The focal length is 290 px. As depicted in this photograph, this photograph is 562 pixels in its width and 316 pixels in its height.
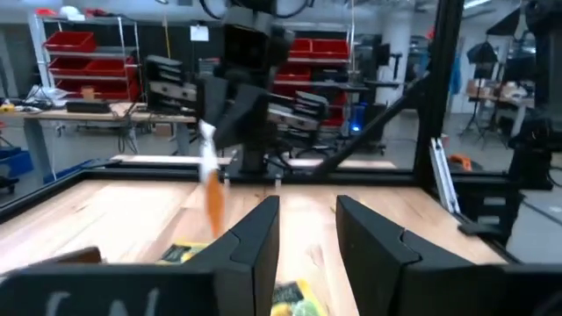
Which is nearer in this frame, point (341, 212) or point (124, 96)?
point (341, 212)

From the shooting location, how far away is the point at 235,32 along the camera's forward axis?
26.0 centimetres

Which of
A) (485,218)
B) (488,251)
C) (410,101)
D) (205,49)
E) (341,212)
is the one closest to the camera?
(341,212)

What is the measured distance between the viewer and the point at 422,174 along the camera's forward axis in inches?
23.42

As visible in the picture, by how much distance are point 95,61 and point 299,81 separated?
9.215ft

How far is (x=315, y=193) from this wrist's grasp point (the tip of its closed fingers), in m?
0.460

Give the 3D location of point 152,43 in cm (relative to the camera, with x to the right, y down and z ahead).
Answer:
(-190.9, -170.6, 411.6)

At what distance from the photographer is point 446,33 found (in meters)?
0.516

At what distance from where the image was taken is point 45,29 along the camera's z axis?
4133 mm

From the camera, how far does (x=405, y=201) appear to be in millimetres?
538

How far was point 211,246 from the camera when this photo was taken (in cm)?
6.8

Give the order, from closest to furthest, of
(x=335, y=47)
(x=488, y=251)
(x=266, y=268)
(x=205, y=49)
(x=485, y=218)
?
(x=266, y=268)
(x=488, y=251)
(x=485, y=218)
(x=335, y=47)
(x=205, y=49)

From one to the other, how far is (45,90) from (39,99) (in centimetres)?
16.0

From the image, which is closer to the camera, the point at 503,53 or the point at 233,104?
the point at 233,104

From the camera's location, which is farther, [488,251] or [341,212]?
[488,251]

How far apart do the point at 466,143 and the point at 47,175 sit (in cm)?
475.0

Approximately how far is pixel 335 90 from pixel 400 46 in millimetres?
1505

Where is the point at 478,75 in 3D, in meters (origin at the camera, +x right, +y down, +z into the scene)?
(2.853, -1.239, 4.127)

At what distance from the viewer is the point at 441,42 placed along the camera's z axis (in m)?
0.521

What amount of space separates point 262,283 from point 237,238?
1.3 cm

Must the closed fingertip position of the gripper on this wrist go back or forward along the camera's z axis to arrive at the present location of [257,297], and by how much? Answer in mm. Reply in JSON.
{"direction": "back", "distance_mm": 45}

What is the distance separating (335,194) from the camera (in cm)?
56.1

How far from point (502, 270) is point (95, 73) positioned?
4.733 metres

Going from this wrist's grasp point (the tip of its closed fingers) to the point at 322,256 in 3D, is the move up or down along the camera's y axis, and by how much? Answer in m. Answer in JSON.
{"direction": "down", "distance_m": 0.107}

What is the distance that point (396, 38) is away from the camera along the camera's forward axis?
4251mm

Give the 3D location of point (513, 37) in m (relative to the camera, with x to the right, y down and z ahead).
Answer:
(3.073, -1.647, 3.763)

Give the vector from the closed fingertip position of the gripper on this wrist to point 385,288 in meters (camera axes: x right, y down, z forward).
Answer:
(0.014, 0.011, -0.043)
